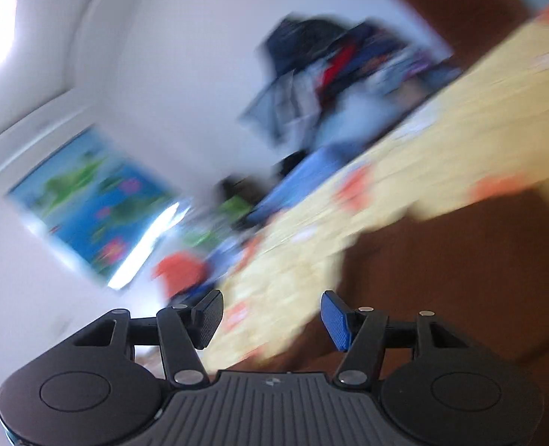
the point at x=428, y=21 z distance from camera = 56.5 inches
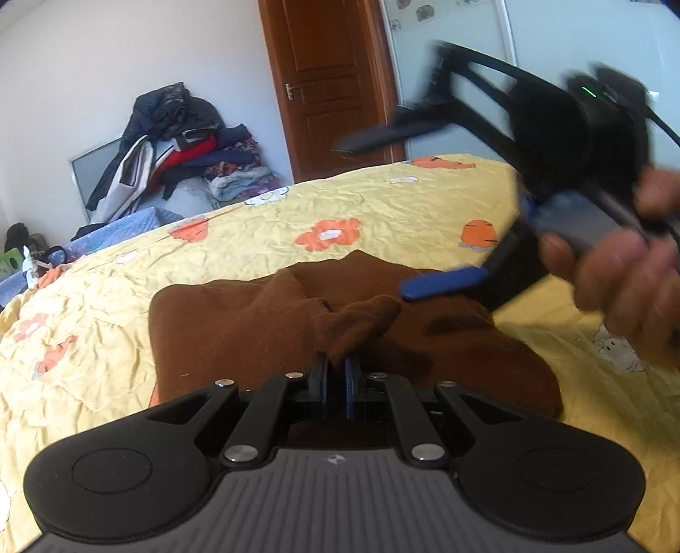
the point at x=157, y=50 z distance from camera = 63.4 inches
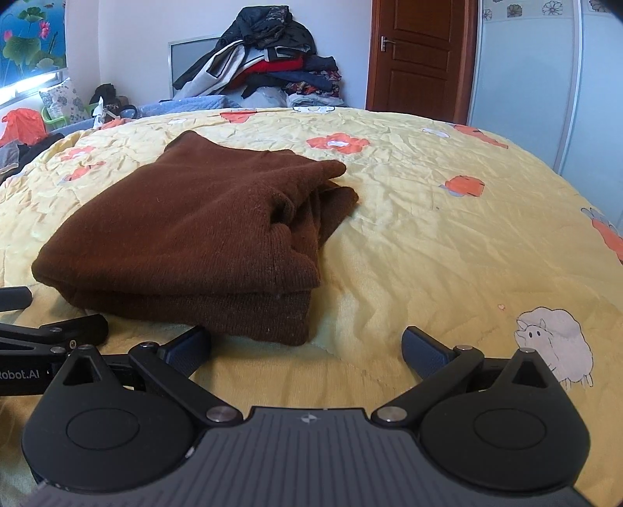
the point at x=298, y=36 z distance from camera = 62.5 inches
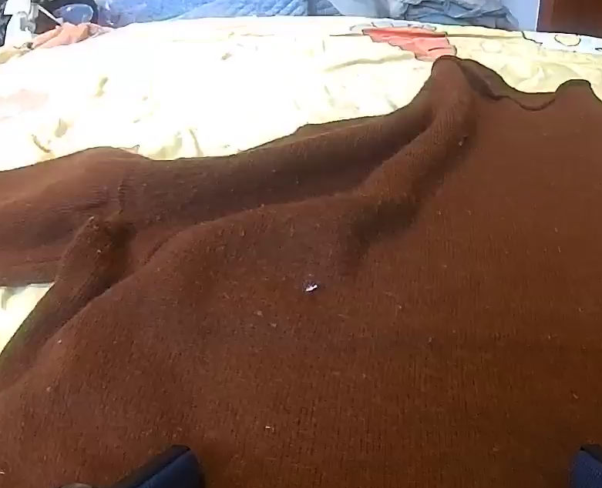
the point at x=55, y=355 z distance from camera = 6.9 inches
